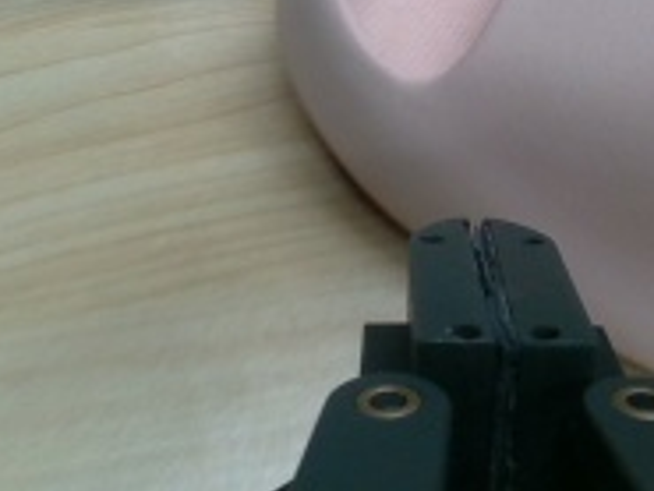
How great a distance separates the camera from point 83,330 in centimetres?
16.2

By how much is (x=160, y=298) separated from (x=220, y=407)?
29mm

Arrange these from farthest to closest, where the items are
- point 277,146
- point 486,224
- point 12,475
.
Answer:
point 277,146 → point 12,475 → point 486,224

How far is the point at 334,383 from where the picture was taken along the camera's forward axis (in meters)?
0.16

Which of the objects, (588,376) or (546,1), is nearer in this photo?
(588,376)

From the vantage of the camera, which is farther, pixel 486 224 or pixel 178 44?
pixel 178 44

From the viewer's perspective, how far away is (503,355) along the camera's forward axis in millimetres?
82

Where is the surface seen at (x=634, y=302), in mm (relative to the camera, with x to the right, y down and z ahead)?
(65, 12, 154)

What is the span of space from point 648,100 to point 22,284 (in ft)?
0.43

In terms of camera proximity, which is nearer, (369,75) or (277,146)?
(369,75)

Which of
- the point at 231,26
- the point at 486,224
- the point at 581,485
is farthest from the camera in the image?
the point at 231,26

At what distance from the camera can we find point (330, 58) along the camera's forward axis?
0.17m

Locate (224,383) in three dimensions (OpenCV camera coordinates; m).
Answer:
(-0.020, 0.028, 0.157)

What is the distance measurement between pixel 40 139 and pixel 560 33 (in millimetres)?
120

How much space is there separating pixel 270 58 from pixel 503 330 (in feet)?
0.47

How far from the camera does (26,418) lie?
15.0 centimetres

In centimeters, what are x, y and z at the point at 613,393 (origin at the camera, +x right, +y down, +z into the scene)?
(3.0, 1.5, 7.5)

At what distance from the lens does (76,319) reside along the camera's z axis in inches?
6.42

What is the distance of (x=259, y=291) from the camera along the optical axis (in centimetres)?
17.1

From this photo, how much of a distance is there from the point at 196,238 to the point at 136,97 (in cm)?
4.5

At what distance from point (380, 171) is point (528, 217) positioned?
3.6 cm

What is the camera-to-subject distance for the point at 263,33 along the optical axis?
0.22m

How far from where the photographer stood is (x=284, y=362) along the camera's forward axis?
0.528 feet
